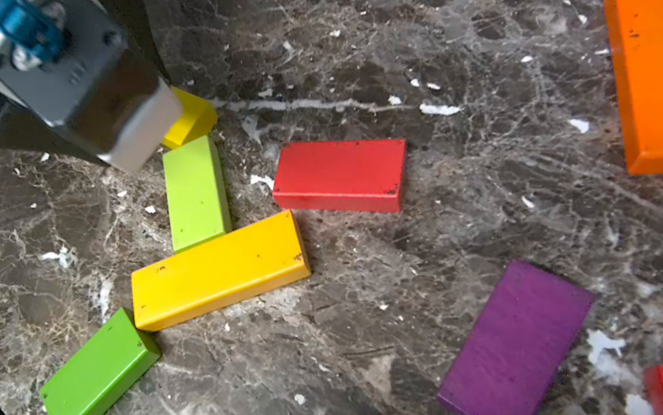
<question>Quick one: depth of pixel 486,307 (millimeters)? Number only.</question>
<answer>183</answer>
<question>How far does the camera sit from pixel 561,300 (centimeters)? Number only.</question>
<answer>17.9</answer>
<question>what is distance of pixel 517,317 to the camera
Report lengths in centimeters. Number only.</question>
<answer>17.9</answer>
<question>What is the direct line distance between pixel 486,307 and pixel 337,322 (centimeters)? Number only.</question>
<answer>6.1</answer>
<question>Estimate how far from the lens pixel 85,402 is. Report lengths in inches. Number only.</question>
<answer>7.7</answer>
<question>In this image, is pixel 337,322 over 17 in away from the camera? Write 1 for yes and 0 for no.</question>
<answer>0</answer>
